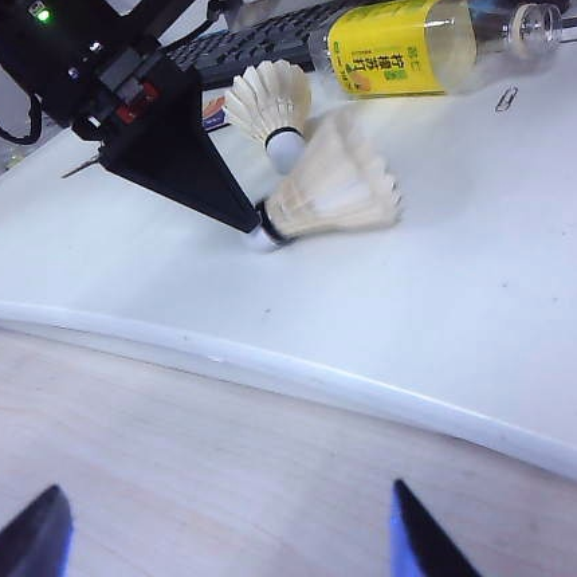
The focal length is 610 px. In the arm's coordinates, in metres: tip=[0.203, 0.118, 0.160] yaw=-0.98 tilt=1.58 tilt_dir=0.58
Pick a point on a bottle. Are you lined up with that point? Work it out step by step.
Bottle: at (417, 48)
Where the gripper would land, going straight down: below the picture
Offset right in the picture ≈ 0.076 m
Offset up in the picture ≈ 0.345 m
Picture right, in the arm's axes = (cos(yaw), sin(yaw)) = (cos(-0.98), sin(-0.98)) = (0.557, -0.830)
Picture up, in the arm's axes = (-sin(yaw), cos(yaw)) = (0.830, 0.557)
Move = offset right × picture right + offset up × picture up = 0.076 × (0.557, -0.830) + 0.345 × (0.830, 0.557) = (0.329, 0.129) m
New position = tip + move = (0.203, 0.118) + (0.329, 0.129) = (0.532, 0.247) m
Length of the move = √(0.329² + 0.129²) = 0.353 m
Lined up (within 0.02 m)? 0.353 ≥ 0.02, so no
